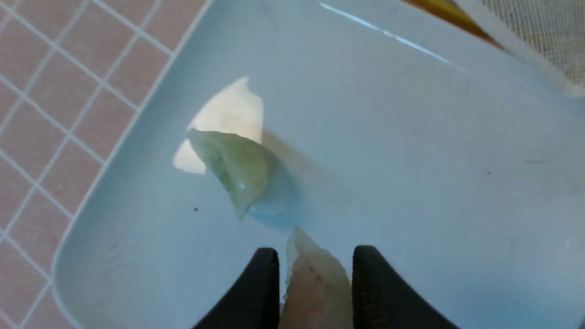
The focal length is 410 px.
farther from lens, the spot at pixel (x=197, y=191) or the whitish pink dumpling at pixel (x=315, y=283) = spot at pixel (x=197, y=191)
